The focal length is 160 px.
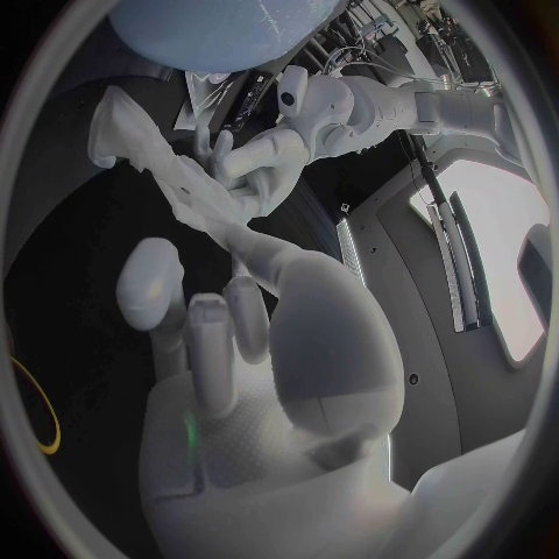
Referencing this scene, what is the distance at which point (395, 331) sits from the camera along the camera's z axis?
112.8 centimetres

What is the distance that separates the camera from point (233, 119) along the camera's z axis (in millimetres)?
402
